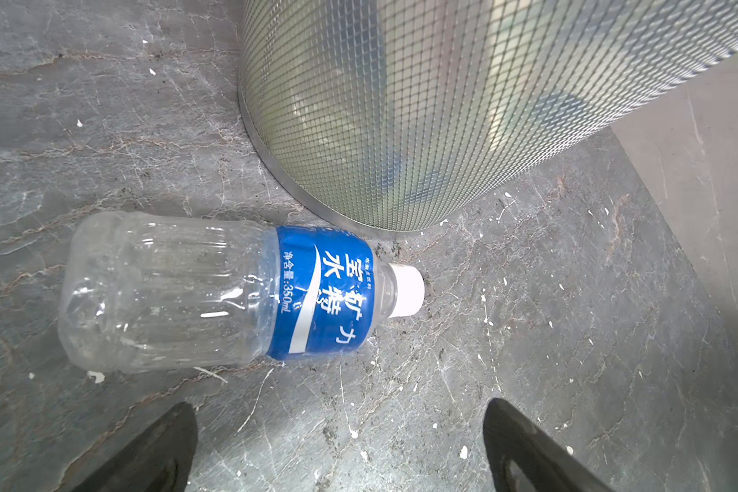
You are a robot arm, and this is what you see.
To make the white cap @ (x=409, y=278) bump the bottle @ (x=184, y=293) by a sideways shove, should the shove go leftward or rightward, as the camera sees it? Leftward
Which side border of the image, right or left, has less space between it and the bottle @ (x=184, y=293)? Left
